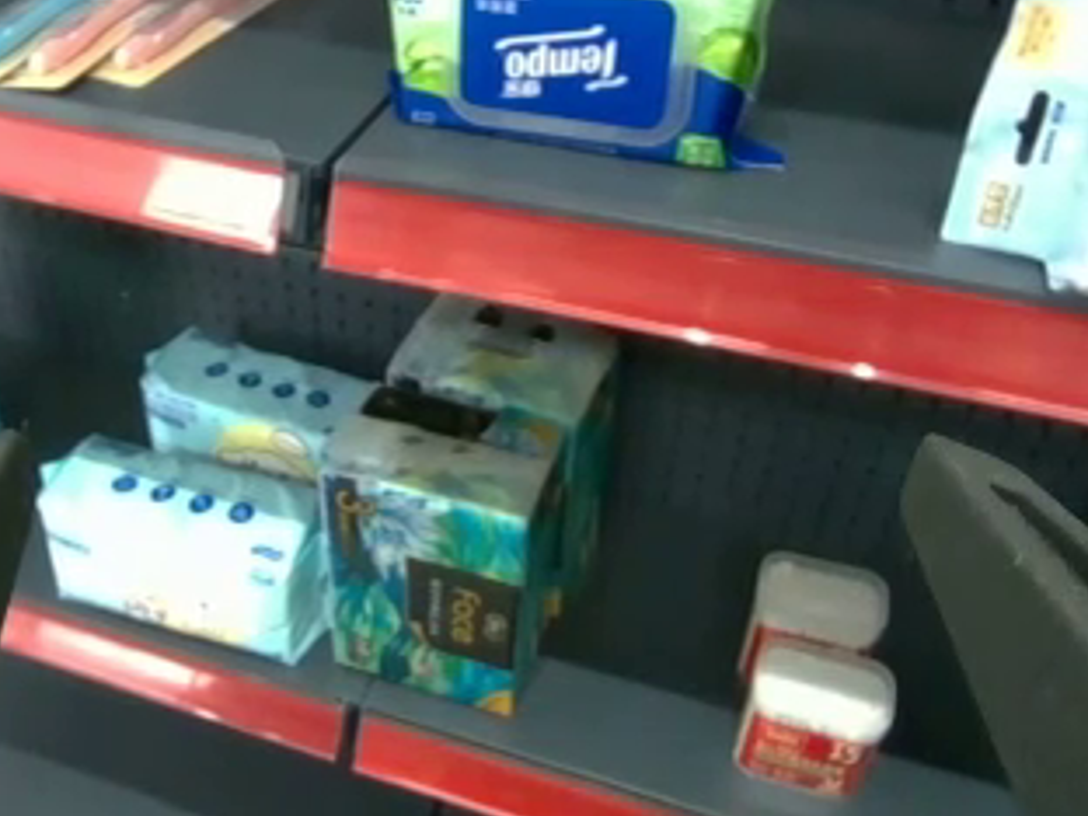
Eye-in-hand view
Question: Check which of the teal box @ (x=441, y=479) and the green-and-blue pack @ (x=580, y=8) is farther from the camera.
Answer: the teal box

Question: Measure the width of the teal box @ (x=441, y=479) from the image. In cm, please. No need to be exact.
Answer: 14 centimetres

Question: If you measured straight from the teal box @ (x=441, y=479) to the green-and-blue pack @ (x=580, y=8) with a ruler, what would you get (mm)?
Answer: 270 millimetres

